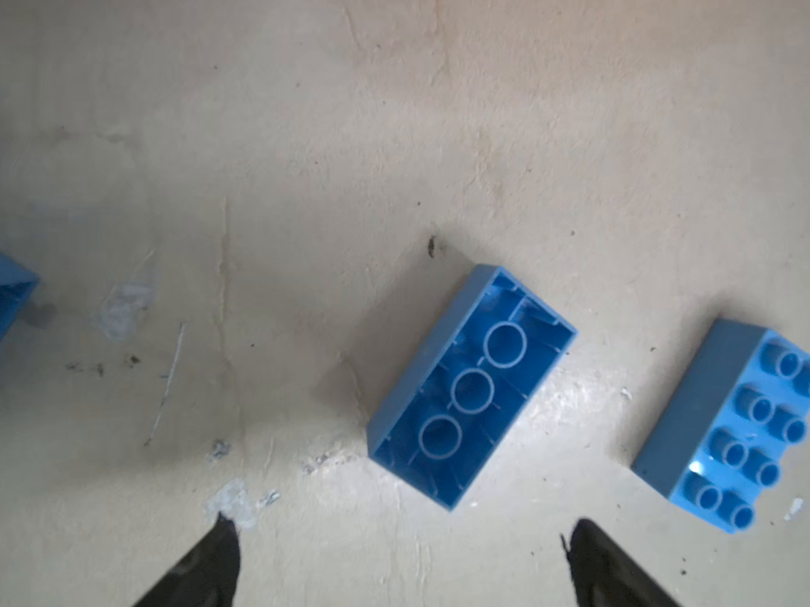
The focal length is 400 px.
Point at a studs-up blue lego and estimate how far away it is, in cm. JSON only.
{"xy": [734, 417], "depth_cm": 13.4}
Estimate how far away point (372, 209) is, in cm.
12.5
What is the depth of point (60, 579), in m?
0.13
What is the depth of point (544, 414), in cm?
14.5
